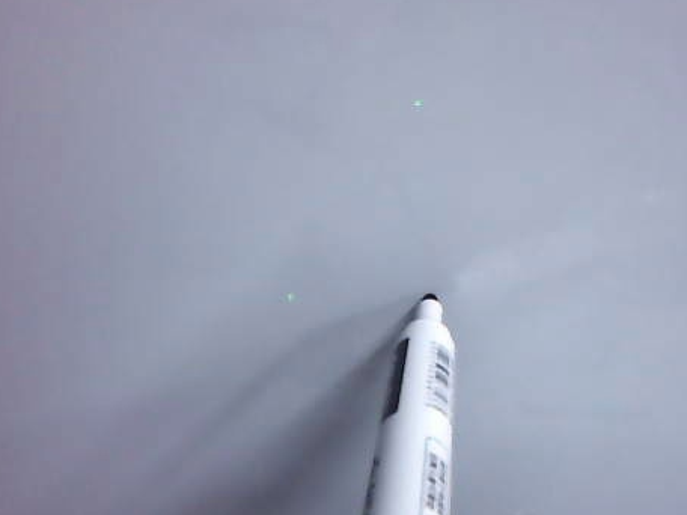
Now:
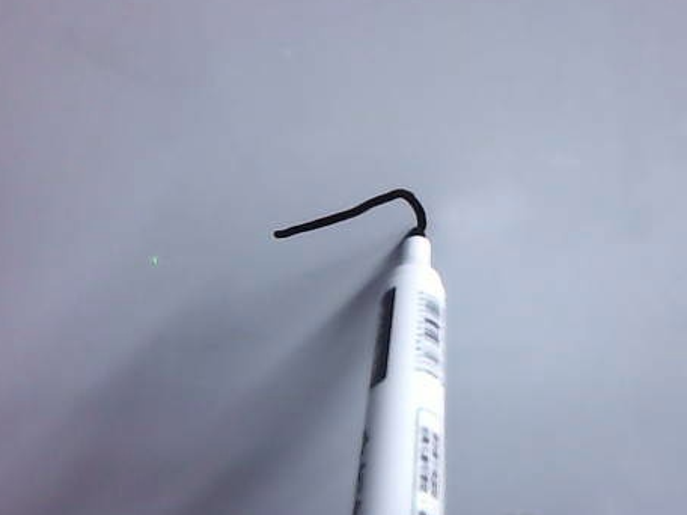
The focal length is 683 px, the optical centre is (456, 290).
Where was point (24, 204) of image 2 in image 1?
[223, 255]
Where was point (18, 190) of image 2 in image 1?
[219, 243]
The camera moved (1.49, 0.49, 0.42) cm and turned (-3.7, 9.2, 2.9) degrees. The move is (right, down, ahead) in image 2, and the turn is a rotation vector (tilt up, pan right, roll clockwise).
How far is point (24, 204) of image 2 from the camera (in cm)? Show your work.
Same point in image 1: (223, 255)
Lens distortion: small
Without the rotation = (223, 255) rotated by (3.7, -9.2, -2.9) degrees = (88, 222)
Parallax in x = 88 - 24 = 64 px
Pixels from centre = 88 - 456 = -368 px
Depth = (focal length * move right - pixels from centre * move ahead) / parallax = (683 * 1.49 - (-368) * 0.42) / 64 = (1017.67 - (-154.56)) / 64 = 1172.23 / 64 = 18.3 cm
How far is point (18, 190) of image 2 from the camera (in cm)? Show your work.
Same point in image 1: (219, 243)
Lens distortion: small
Without the rotation = (219, 243) rotated by (3.7, -9.2, -2.9) degrees = (82, 209)
Parallax in x = 82 - 18 = 64 px
Pixels from centre = 82 - 456 = -374 px
Depth = (focal length * move right - pixels from centre * move ahead) / parallax = (683 * 1.49 - (-374) * 0.42) / 64 = (1017.67 - (-157.08)) / 64 = 1174.75 / 64 = 18.4 cm
